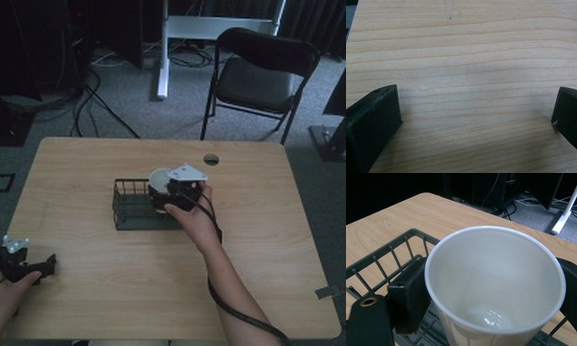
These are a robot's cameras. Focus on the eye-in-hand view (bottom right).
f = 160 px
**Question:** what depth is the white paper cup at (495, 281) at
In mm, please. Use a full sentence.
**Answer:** Seen from the camera, the white paper cup at (495, 281) lies at a depth of 122 millimetres.

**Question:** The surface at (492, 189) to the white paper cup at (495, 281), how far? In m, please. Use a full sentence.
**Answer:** The surface at (492, 189) and the white paper cup at (495, 281) sit about 1.420 metres from each other.

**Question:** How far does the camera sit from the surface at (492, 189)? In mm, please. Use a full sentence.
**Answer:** From where the picture was taken, the surface at (492, 189) is about 1368 millimetres away.

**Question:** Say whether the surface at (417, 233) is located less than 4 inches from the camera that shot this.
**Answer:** No.

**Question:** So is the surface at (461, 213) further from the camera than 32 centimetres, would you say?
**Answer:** Yes.

